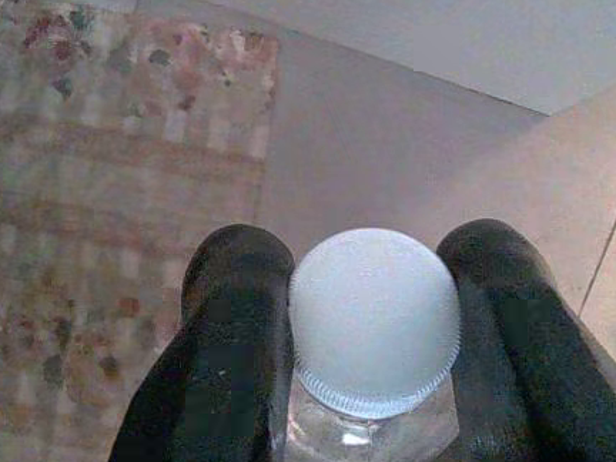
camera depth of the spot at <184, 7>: 66 centimeters
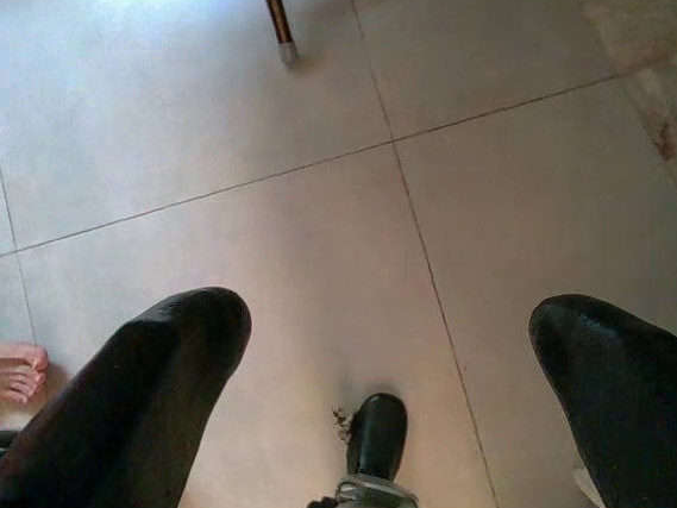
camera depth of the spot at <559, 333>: 9 centimeters
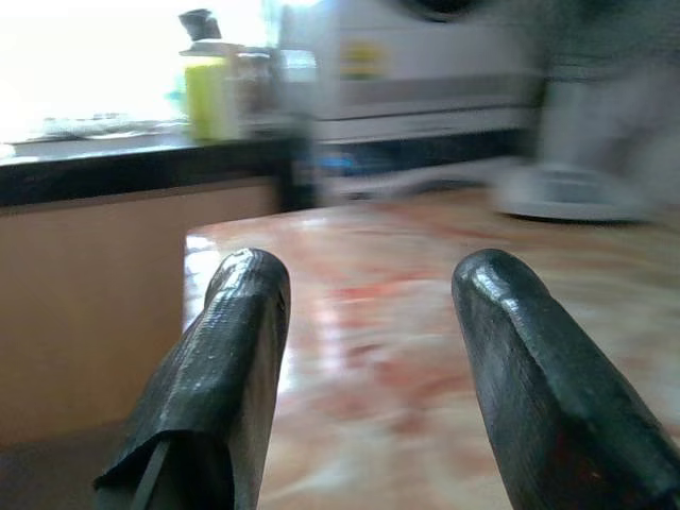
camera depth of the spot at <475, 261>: 10 centimeters
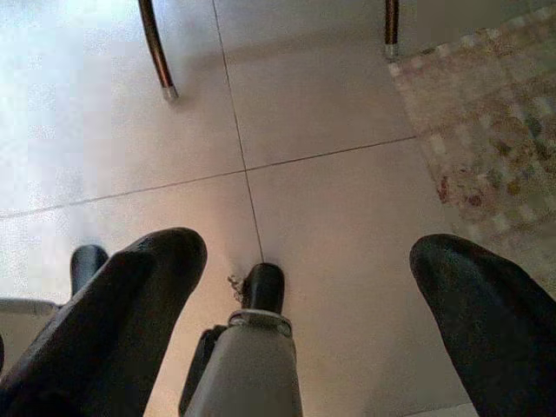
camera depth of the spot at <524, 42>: 68 centimeters
